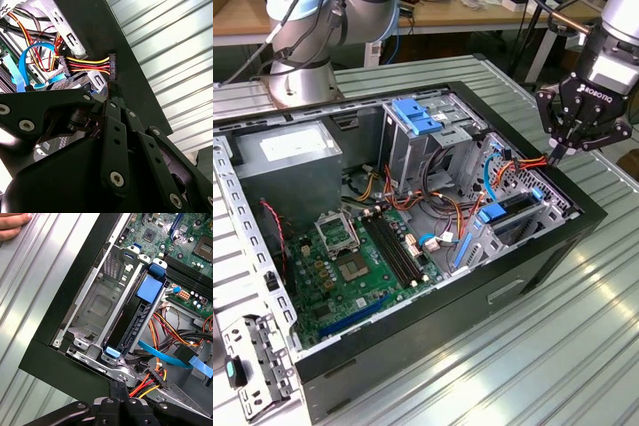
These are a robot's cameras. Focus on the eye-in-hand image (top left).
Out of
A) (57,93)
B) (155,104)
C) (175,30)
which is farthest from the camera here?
(175,30)

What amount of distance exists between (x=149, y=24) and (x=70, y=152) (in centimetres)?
30.5

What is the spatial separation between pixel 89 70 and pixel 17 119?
10.7cm

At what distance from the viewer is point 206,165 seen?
5.482 ft

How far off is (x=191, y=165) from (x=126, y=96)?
10.1 centimetres

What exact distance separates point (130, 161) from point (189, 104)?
0.366m

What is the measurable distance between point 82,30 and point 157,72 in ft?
0.809

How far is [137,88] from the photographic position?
183mm

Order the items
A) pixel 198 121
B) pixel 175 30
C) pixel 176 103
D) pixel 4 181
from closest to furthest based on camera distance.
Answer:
pixel 4 181 → pixel 175 30 → pixel 176 103 → pixel 198 121

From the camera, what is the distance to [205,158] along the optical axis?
163.0cm

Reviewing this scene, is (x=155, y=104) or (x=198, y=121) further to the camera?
(x=198, y=121)

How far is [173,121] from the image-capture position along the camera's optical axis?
0.430 meters

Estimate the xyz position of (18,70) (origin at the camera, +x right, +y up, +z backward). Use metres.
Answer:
(-0.075, 0.031, -0.145)

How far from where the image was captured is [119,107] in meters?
0.125

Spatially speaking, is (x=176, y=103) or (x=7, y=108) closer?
(x=7, y=108)

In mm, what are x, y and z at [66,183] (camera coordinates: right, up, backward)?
(-14, -27, -62)

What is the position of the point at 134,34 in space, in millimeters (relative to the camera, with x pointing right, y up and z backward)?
(51, 133, -322)

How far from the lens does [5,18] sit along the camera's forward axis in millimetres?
254

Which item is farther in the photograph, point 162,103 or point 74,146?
point 162,103

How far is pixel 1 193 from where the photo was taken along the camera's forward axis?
0.283 metres

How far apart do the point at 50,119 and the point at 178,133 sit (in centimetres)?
41.7

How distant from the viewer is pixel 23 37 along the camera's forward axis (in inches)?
10.66

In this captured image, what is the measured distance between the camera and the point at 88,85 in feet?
0.682
